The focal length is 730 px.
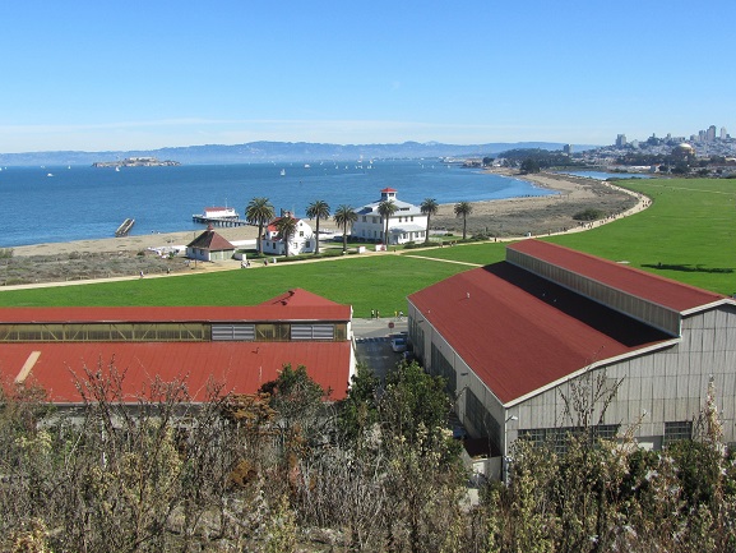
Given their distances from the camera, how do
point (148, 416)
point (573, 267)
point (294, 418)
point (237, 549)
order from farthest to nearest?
point (573, 267) > point (294, 418) > point (148, 416) > point (237, 549)

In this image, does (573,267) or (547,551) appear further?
(573,267)

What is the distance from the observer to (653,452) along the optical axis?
18297 millimetres

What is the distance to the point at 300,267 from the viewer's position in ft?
231

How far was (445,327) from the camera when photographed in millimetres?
33361

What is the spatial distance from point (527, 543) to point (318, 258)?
7001 cm

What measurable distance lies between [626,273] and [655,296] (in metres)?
5.15

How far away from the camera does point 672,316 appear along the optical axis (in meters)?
24.4

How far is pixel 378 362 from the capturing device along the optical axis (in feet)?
123

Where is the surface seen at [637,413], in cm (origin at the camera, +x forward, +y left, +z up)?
(2405, -877, -445)

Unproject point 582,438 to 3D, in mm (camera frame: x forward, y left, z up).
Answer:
(7847, -2279, -1724)

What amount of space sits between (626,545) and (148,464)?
4990 millimetres

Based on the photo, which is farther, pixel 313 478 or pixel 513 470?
pixel 313 478

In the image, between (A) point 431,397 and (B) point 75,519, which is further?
(A) point 431,397

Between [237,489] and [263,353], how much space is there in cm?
1767

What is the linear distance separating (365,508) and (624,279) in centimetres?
2300

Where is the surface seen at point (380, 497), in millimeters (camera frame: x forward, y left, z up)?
(9987, -173, -3000)

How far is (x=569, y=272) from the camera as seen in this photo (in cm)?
3406

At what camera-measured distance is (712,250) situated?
75.2 m

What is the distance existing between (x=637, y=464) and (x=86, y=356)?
21.1 meters

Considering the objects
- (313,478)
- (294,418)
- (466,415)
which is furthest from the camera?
(466,415)

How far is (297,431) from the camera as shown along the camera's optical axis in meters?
16.6

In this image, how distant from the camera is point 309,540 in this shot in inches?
399
